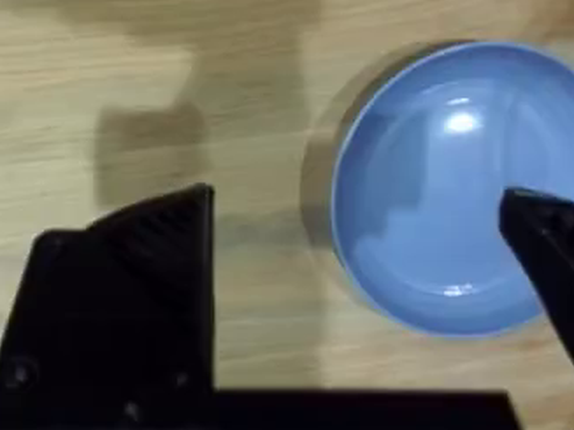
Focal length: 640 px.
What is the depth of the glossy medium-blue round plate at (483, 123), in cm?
36.8
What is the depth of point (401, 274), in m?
0.39
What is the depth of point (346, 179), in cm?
37.6
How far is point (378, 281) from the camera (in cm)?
38.7
